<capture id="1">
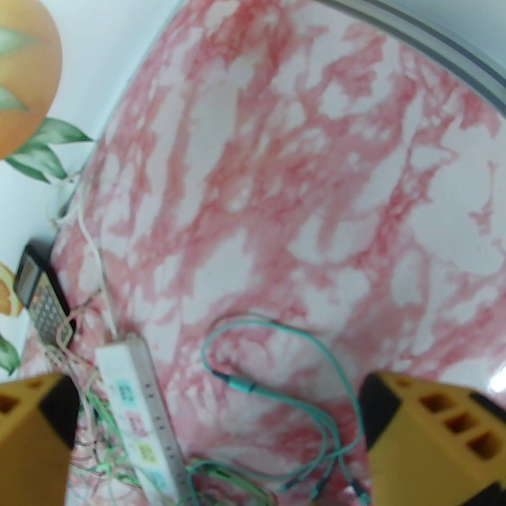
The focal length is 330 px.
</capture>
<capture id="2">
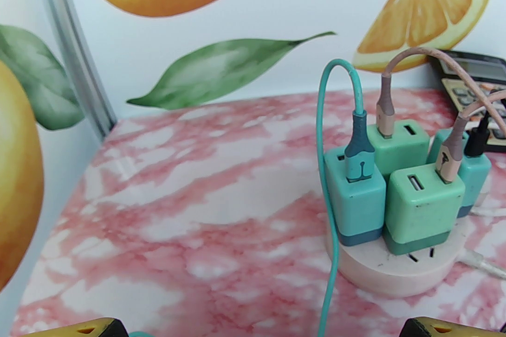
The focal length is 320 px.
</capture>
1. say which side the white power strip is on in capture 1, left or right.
Left.
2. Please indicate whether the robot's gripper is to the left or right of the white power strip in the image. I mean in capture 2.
Left.
